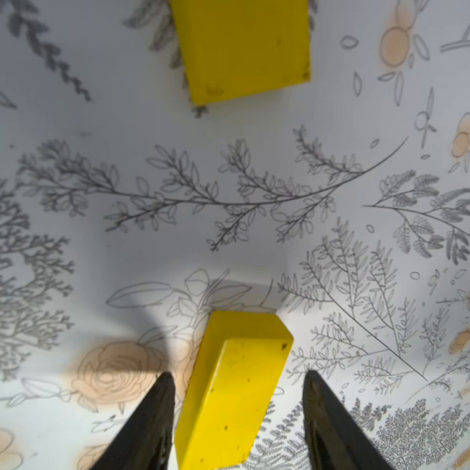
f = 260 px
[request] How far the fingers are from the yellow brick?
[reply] 0.3 centimetres
